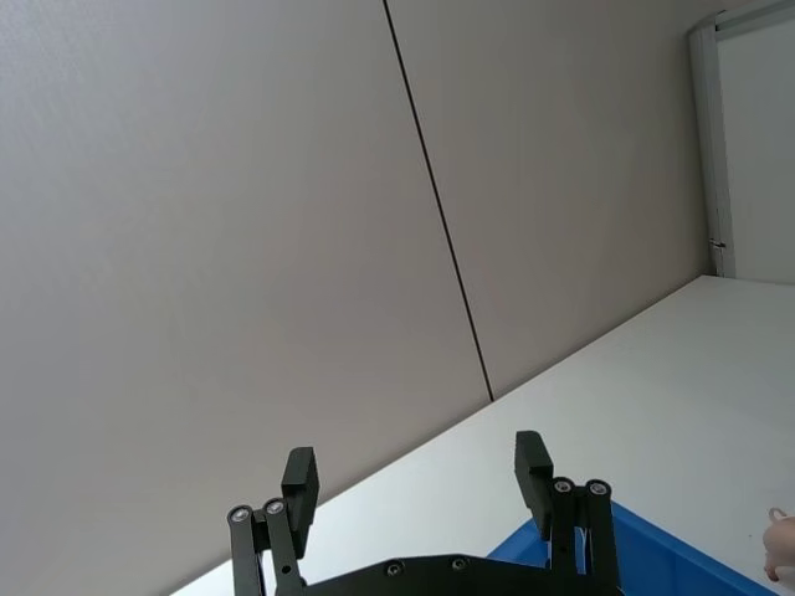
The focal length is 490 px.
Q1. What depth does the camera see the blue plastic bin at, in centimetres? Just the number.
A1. 30.3

